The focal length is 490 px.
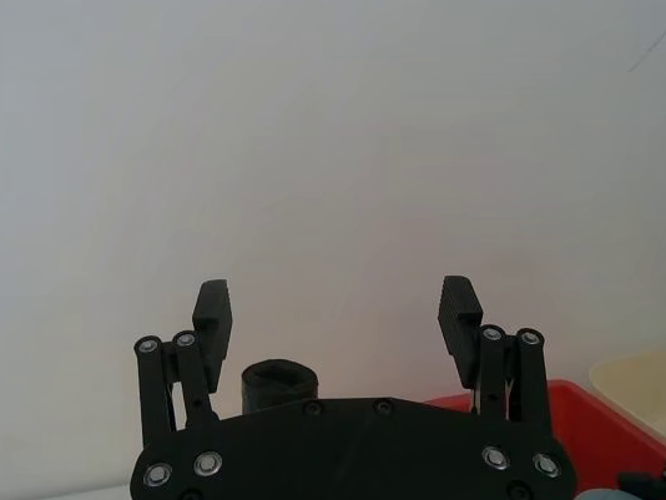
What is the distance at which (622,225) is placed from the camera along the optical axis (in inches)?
20.74

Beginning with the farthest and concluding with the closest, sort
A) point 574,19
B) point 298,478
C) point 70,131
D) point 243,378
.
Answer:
1. point 574,19
2. point 70,131
3. point 243,378
4. point 298,478

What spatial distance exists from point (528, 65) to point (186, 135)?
1.041 ft

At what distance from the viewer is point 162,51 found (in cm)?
39.3

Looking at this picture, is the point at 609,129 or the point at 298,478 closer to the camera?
the point at 298,478

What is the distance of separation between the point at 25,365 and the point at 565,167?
547 millimetres

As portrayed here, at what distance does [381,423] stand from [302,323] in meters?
0.372

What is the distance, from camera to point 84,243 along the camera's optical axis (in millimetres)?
418

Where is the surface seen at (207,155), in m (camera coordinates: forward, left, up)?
(0.420, 0.107, 0.081)

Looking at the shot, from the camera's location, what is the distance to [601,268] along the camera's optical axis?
0.534 meters

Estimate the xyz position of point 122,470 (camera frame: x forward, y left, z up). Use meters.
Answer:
(0.474, 0.207, -0.218)

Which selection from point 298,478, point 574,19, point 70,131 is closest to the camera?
point 298,478

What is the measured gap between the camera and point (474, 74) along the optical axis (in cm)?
45.1

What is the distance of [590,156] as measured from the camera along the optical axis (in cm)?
49.9

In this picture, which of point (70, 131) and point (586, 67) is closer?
point (70, 131)

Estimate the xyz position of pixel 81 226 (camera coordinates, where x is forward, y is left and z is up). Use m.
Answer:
(0.414, 0.215, 0.020)

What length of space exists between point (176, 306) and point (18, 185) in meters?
0.164

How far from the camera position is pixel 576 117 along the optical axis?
48.5 centimetres

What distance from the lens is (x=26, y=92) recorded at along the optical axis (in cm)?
38.1

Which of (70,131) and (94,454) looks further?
(94,454)

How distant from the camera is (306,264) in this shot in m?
0.463

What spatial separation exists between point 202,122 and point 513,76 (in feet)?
0.938

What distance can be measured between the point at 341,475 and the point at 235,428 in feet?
0.085
